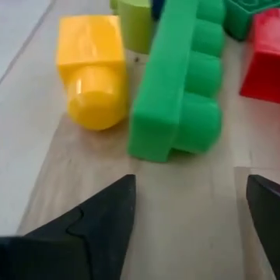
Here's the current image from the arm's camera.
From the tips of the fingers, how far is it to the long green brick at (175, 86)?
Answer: 43 millimeters
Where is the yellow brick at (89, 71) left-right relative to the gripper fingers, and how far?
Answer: 47 millimeters left
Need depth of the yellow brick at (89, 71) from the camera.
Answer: 110 millimeters
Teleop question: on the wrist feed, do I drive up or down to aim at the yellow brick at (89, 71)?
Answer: Up
